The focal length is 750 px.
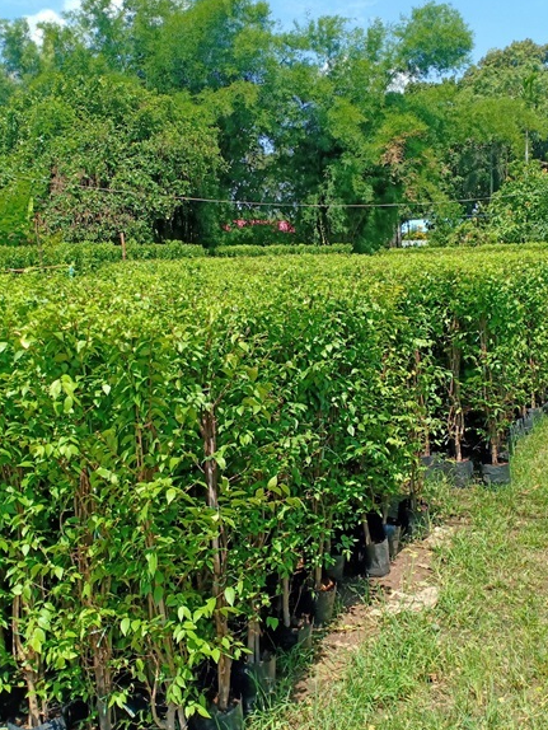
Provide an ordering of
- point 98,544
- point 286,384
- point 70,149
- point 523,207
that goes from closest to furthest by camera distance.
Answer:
point 98,544
point 286,384
point 70,149
point 523,207

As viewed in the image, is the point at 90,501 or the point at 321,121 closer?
the point at 90,501

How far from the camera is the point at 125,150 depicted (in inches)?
845

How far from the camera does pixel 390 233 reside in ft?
103

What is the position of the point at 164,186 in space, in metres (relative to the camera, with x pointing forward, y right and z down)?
(22.40, -3.28, -5.37)

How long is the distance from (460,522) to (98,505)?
274 centimetres

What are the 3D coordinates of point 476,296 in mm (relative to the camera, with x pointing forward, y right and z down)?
(4816, 1310, -442)

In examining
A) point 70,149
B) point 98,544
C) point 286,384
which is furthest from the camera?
point 70,149

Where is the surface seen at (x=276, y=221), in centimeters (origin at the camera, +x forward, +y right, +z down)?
(3045, 10, -586)

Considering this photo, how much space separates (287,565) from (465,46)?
3290 cm

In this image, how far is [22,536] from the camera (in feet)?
7.58

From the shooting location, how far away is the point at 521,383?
5.51 meters

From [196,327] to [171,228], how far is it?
78.7ft

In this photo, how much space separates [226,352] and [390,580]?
1.88 meters

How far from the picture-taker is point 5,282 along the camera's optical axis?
4.56 meters

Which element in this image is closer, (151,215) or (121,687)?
(121,687)

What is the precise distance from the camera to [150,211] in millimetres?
21770

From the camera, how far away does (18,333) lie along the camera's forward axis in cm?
223

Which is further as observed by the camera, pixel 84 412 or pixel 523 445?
pixel 523 445

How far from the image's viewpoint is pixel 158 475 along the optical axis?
7.04ft

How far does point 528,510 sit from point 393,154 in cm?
2611

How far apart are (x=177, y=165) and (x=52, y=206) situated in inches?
167

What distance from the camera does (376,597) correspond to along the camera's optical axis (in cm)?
355
